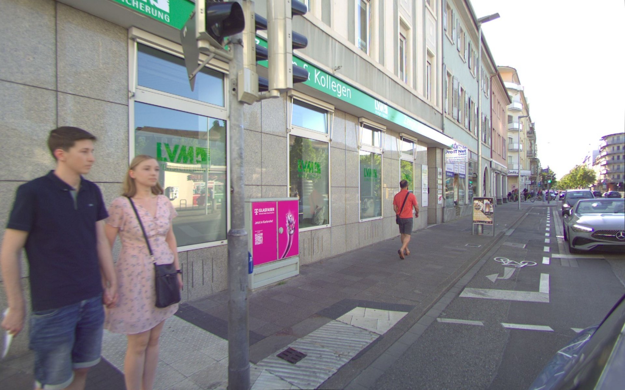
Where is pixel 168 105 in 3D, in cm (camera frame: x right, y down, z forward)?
(-178, -105, 410)

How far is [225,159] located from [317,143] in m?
2.90

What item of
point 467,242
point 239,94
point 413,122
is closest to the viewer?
point 239,94

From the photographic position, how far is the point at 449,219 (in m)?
15.3

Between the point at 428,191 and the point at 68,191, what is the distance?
12.6 m

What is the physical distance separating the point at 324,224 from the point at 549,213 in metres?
20.2

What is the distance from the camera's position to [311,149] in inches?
295

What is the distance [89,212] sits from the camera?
179cm

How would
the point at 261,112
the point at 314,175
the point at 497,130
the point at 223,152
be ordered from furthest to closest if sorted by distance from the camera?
the point at 497,130
the point at 314,175
the point at 261,112
the point at 223,152

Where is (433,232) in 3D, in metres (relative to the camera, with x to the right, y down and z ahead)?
(4.23, 1.36, 10.93)

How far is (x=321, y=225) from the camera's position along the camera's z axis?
6843mm

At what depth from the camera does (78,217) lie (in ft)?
5.58

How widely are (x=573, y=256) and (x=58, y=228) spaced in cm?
972

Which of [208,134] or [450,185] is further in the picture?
[450,185]

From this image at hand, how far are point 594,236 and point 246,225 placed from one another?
27.4 feet

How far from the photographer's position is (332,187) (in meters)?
7.22

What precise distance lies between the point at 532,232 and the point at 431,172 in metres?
4.24

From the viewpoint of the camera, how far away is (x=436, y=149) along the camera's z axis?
550 inches

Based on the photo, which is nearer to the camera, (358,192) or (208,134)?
(208,134)

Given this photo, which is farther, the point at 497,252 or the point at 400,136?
the point at 400,136

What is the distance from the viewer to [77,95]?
3.32 m

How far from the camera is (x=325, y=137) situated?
6994 millimetres

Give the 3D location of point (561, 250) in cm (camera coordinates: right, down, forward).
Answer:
(669, 150, 853)
